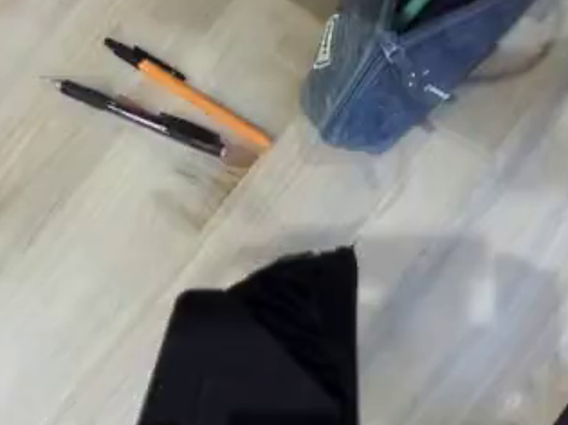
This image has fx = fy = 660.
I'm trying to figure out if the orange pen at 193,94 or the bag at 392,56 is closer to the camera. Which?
The bag.

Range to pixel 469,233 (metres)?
Approx. 0.470 m.

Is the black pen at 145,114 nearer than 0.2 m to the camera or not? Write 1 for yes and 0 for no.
0

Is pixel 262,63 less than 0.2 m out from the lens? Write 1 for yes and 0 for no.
0

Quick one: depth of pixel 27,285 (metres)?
Approx. 0.496 m.

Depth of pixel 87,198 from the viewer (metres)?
Approx. 0.499 m.

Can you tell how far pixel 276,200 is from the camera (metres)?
Approx. 0.486 m.

